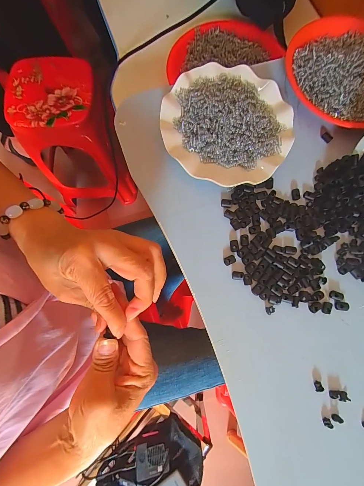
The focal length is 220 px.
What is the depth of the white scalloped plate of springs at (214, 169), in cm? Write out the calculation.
Opposite edges: (159, 125), (293, 125)
Physical size ≈ 18.7 cm
Size in the image = 293 − 159 = 134 px
Distance from the camera = focal length × physical size ÷ size in the image = 220 × 18.7 ÷ 134 = 30.7 cm
